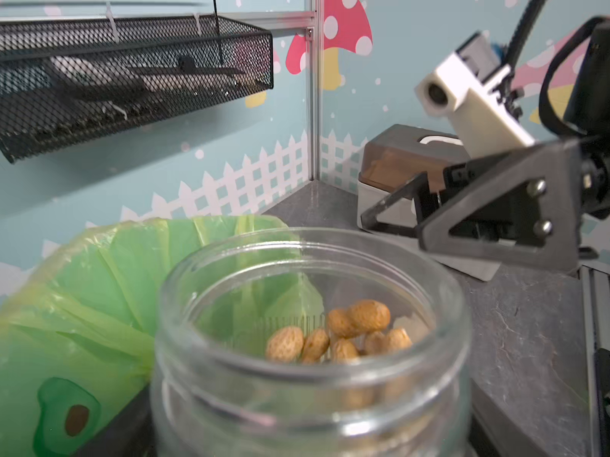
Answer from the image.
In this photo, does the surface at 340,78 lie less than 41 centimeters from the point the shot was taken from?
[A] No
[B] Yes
[A]
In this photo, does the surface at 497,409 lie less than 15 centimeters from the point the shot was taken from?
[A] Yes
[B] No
[A]
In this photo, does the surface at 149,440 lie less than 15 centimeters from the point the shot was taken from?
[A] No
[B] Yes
[B]
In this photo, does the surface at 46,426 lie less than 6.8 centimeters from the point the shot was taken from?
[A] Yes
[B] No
[B]
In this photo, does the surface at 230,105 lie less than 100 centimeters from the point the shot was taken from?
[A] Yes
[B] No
[A]
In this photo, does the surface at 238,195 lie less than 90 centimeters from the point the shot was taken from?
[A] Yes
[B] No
[A]
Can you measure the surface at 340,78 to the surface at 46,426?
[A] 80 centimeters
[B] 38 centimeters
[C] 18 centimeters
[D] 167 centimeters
[A]
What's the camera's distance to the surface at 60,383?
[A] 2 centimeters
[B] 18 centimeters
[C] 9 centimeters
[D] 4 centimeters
[B]
